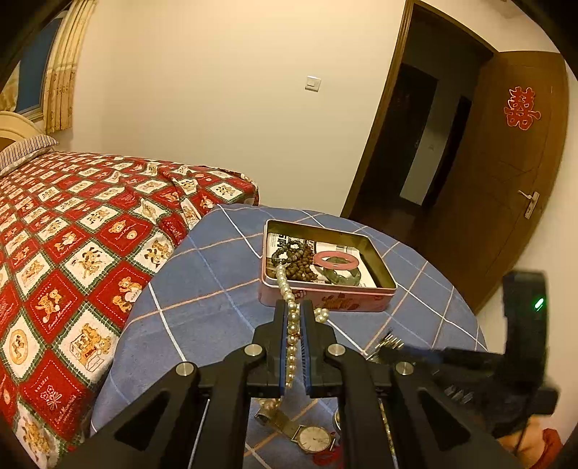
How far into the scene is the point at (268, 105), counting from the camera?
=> In camera coordinates, the point at (268, 105) has a depth of 123.0 centimeters.
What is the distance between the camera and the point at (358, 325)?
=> In this image, the depth of the point at (358, 325) is roughly 28.9 centimeters.
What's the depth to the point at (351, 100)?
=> By my estimate, the point at (351, 100) is 115.0 centimeters from the camera.
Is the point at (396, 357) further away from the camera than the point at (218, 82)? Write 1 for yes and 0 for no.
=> 0
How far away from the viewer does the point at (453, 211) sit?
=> In this image, the depth of the point at (453, 211) is roughly 133.9 centimeters.
